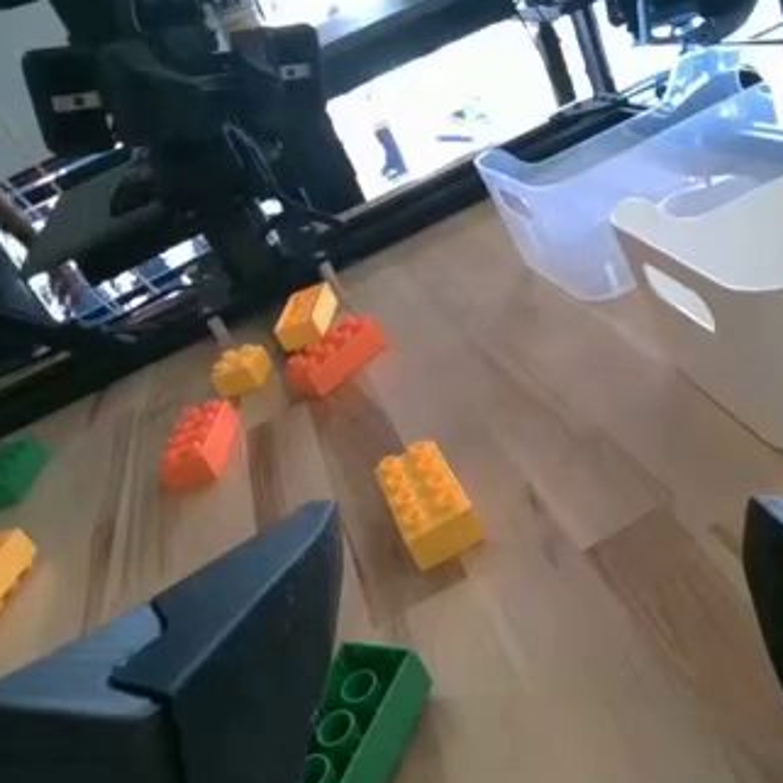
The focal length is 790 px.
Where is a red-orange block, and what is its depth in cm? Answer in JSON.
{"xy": [328, 364], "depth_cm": 52.4}
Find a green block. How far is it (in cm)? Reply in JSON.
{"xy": [3, 486], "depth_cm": 55.9}
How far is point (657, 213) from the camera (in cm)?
38.1
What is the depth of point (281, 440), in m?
0.495
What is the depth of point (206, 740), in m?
0.066
